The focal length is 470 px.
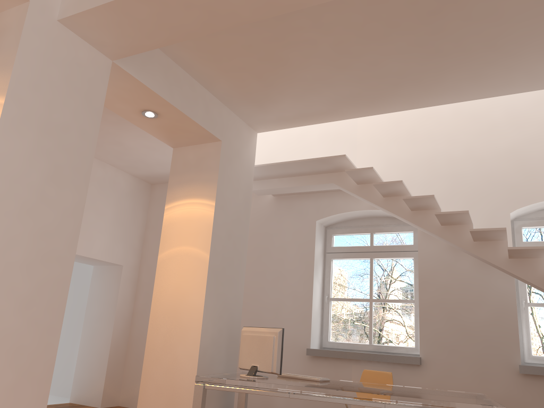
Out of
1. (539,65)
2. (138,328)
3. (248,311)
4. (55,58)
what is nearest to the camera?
(55,58)

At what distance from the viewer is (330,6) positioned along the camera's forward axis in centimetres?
339

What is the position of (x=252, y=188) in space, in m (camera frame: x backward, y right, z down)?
(-5.35, -0.23, -0.18)

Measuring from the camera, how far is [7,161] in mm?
2751

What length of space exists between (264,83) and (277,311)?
303 cm

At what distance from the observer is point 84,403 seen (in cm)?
669

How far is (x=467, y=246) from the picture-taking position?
4.67 m

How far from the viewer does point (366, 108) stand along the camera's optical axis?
4.80m

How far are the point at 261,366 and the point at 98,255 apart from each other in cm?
363

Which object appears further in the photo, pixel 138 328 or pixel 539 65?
pixel 138 328

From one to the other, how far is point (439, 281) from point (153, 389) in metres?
3.26

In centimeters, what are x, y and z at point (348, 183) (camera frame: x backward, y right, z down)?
(-544, 88, -24)

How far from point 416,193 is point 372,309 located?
1.55 metres

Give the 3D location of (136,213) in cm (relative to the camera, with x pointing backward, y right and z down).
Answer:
(-742, -213, 15)

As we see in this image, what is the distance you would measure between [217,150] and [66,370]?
16.2ft

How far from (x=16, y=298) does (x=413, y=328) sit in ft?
19.7

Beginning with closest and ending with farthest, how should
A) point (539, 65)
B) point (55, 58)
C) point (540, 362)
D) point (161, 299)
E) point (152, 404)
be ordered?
point (55, 58) < point (539, 65) < point (152, 404) < point (161, 299) < point (540, 362)

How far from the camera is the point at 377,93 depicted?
4491 mm

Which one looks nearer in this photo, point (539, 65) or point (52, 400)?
point (539, 65)

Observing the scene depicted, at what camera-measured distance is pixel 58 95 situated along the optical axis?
3.09 meters

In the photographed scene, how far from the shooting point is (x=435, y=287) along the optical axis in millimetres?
5330

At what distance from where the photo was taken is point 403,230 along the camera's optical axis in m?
6.01

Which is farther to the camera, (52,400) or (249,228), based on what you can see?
(52,400)
